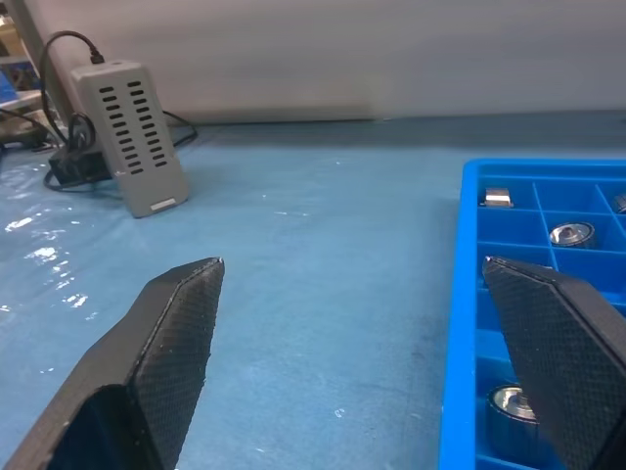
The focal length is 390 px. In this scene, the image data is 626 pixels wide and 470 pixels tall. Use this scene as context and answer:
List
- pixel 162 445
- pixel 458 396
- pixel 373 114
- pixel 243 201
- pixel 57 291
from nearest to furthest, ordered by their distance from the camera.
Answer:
1. pixel 162 445
2. pixel 458 396
3. pixel 57 291
4. pixel 243 201
5. pixel 373 114

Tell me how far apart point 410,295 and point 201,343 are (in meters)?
0.237

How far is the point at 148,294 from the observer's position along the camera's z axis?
77 millimetres

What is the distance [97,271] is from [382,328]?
0.298 metres

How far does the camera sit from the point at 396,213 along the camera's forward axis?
0.411 m

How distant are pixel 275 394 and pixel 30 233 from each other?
17.20 inches

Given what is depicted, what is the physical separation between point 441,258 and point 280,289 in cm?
14.4

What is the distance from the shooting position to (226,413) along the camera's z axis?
8.90 inches

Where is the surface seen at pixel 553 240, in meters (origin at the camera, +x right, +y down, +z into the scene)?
(0.190, 0.002, 0.304)

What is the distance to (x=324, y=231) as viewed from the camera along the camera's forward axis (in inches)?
15.70

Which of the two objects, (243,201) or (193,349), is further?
(243,201)

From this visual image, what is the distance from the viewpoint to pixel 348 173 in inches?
20.47

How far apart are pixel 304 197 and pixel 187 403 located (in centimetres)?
40.8

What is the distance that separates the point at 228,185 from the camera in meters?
0.536

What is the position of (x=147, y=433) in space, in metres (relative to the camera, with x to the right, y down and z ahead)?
(-0.028, 0.033, 0.063)

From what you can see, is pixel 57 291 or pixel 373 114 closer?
pixel 57 291

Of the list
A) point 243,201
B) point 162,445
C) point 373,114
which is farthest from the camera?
point 373,114

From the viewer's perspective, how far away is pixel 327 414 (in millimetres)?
218

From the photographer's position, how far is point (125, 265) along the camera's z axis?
39.0cm

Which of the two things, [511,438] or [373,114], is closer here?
[511,438]

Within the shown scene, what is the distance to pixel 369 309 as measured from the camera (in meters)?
0.290

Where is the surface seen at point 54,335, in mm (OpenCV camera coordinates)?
(-218, 81, 311)
